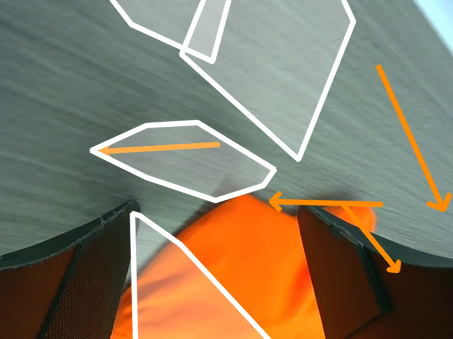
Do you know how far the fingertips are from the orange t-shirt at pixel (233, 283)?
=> 7.0 centimeters
